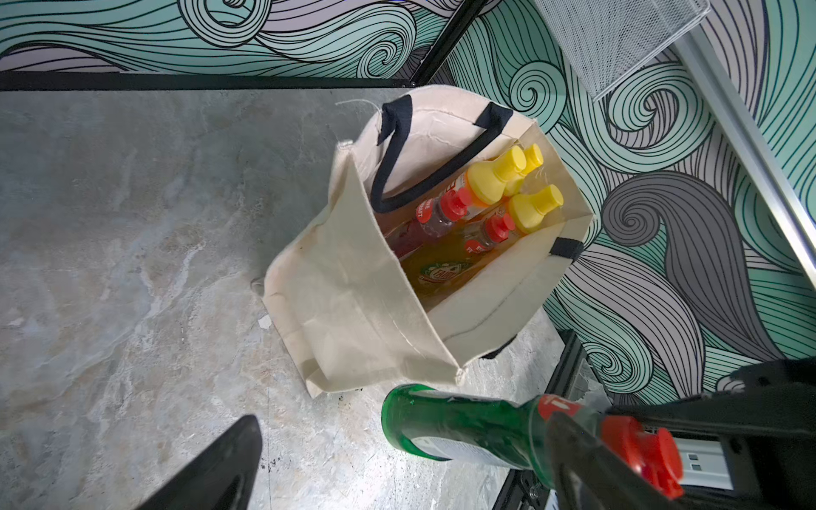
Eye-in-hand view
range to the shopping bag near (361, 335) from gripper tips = 138 mm.
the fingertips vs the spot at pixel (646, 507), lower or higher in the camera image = Higher.
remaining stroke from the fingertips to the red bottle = 242 mm.
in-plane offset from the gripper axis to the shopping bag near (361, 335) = 33 mm left; 66 mm down.
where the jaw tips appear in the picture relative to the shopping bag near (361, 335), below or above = Below.
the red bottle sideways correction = 42 mm right.
